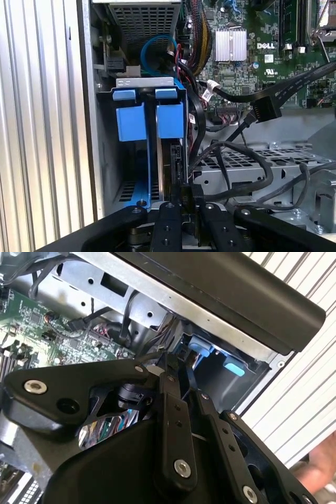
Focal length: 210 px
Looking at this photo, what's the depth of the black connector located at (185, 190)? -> About 15.5cm.
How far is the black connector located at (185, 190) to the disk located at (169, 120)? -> About 5.4cm.
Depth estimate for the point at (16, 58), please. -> About 29.4cm.
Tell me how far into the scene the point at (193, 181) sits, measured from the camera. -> About 22.7cm.
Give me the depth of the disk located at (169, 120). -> About 16.1cm.
